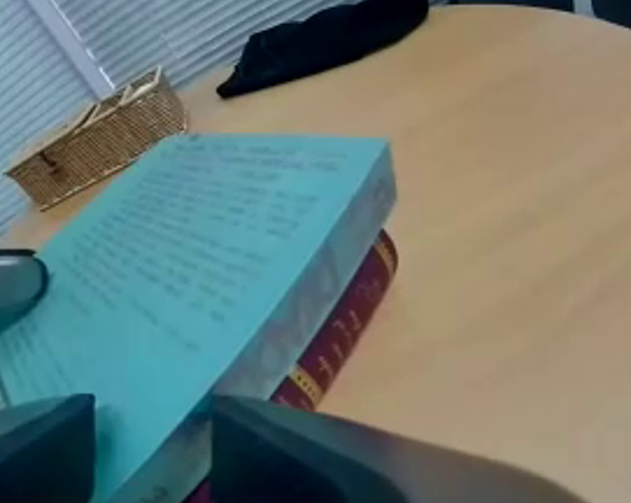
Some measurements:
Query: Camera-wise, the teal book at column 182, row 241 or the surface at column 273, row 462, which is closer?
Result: The surface at column 273, row 462.
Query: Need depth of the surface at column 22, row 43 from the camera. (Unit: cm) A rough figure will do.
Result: About 43 centimeters.
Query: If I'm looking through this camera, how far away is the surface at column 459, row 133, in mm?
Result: About 291 millimeters.
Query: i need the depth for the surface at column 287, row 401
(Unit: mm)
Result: About 153 millimeters.
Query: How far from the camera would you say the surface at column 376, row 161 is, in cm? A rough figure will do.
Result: About 15 centimeters.
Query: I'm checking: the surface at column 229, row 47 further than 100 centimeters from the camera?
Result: No.
